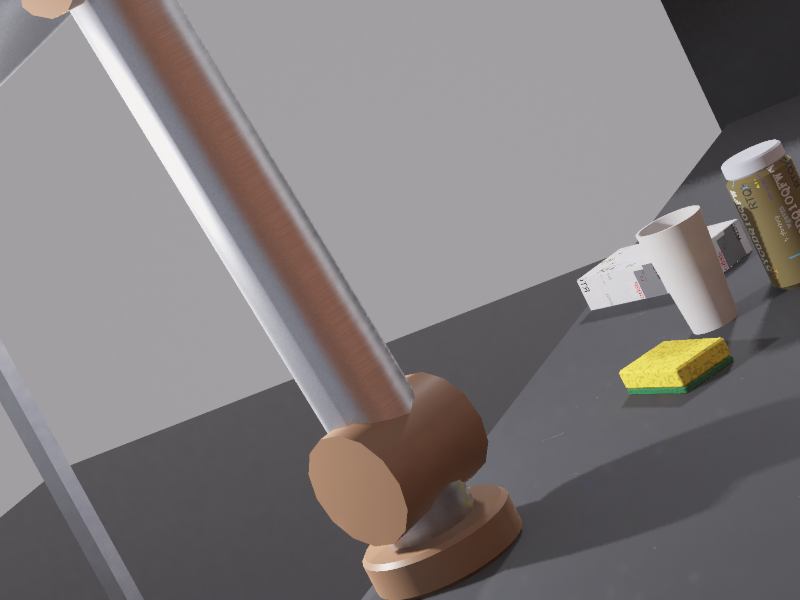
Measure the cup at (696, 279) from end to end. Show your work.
Physical size ≈ 12.3 cm
Opposite edges: (665, 216), (720, 326)
Size in the image = √((720 − 665)² + (326 − 216)²) = 123 px
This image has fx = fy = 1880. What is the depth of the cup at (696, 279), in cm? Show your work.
Depth = focal length × physical size ÷ size in the image = 1880 × 12.3 ÷ 123 = 188.0 cm
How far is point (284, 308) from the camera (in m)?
1.475
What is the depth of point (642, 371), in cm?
170.4
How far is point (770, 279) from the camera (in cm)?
182.9
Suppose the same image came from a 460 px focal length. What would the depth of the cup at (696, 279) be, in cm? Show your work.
Depth = focal length × physical size ÷ size in the image = 460 × 12.3 ÷ 123 = 46.0 cm
